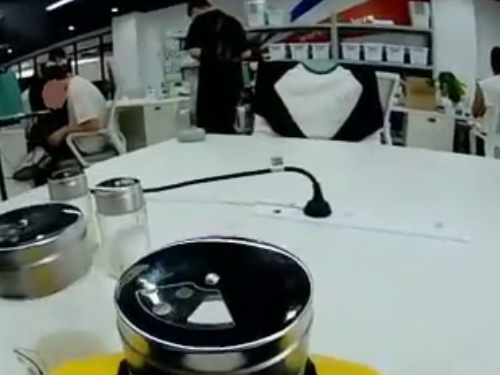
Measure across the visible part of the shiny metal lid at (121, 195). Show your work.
Actual span ≈ 4.5 cm
Edges: (94, 201), (143, 191)
Apparent span = √((143 − 94)² + (201 − 191)²) = 50 px
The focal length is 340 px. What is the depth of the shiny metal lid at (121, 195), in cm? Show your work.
Distance from the camera = focal length × actual span ÷ apparent span = 340 × 4.5 ÷ 50 = 30.6 cm
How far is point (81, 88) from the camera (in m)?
2.005
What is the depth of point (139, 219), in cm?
29.8
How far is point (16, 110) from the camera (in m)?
1.549
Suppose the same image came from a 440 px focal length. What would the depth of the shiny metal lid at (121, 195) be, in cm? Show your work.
Distance from the camera = focal length × actual span ÷ apparent span = 440 × 4.5 ÷ 50 = 39.6 cm
